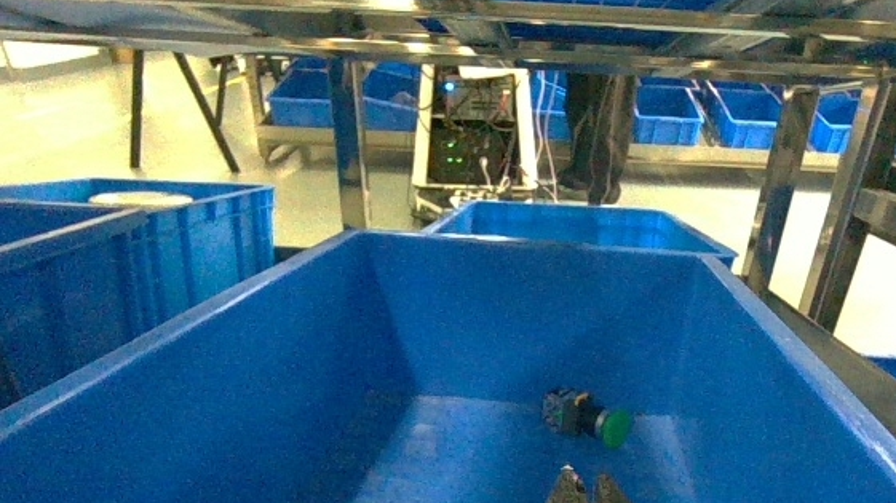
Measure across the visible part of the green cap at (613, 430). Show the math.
True span ≈ 3.7 cm
Opposite edges: (606, 446), (624, 410)
Span in pixels = sqrt((624 - 606)^2 + (446 - 410)^2) = 40 px
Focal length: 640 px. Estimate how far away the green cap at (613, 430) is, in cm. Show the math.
Depth = focal length * true span / span in pixels = 640 * 3.7 / 40 = 59.2 cm
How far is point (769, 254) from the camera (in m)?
1.00
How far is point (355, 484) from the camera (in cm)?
51.4
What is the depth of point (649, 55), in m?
0.75
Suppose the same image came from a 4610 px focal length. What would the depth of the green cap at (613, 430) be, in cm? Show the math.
Depth = focal length * true span / span in pixels = 4610 * 3.7 / 40 = 426.4 cm
